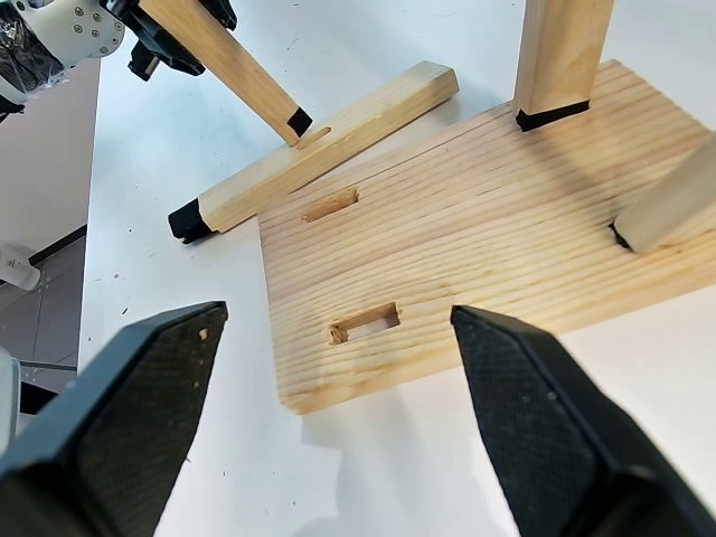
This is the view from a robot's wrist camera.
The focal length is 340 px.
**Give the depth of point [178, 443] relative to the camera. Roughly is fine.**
8 centimeters from the camera.

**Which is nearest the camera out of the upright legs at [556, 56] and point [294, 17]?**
It's the upright legs at [556, 56].

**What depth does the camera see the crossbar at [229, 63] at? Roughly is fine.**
Close to 20 centimeters.

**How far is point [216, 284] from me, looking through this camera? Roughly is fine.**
Close to 24 centimeters.

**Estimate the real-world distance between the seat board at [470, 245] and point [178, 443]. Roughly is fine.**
I get 15 centimeters.

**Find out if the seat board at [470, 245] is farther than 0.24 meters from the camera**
No.

